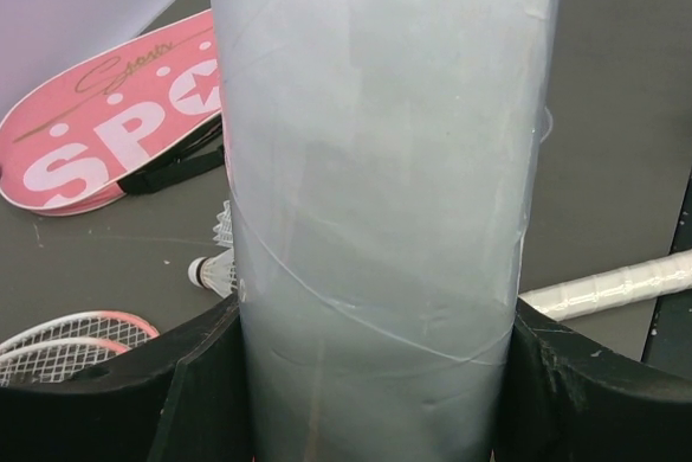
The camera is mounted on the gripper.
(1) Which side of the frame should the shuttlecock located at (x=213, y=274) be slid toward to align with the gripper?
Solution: right
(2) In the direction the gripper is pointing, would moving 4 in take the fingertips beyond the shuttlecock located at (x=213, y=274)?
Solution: no
